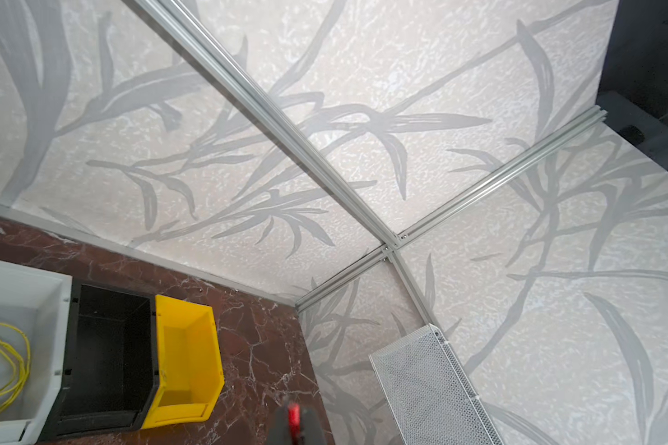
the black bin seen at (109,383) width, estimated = 11.8 centimetres
